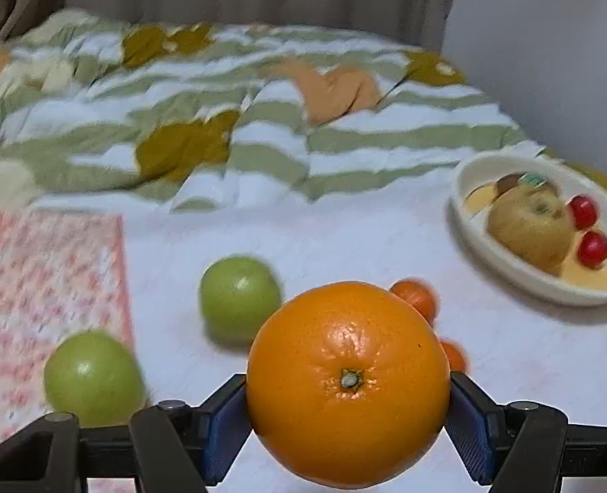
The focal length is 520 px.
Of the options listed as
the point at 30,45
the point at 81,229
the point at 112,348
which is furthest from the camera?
the point at 30,45

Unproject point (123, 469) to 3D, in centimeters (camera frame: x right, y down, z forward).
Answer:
(-3.9, 4.7, 9.9)

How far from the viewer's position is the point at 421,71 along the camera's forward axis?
1158mm

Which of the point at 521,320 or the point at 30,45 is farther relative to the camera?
the point at 30,45

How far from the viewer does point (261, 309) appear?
296 mm

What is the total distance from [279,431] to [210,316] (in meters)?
0.18

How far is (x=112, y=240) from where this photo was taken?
1.228 feet

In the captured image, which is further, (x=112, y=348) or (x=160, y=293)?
(x=160, y=293)

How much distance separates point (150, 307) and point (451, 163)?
2.205 ft

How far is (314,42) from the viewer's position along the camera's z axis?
1.24 meters

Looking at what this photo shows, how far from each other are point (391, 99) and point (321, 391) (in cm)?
98.5

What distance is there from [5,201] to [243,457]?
569mm

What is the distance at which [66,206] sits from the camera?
0.67 m

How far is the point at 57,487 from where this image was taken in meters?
0.07

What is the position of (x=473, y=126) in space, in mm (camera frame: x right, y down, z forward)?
(334, -242, 976)

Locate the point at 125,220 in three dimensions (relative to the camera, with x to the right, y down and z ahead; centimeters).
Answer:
(-15.2, -2.3, 42.6)

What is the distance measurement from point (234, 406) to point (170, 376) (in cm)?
18.2

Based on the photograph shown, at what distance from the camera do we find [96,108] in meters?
0.83

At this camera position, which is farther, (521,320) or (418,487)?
(521,320)

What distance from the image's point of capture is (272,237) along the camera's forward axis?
39.6 cm

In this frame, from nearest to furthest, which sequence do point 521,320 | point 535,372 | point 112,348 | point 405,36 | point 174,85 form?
1. point 112,348
2. point 535,372
3. point 521,320
4. point 174,85
5. point 405,36

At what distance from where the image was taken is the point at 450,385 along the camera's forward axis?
130 mm

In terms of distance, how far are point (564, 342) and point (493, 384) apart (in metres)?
0.08
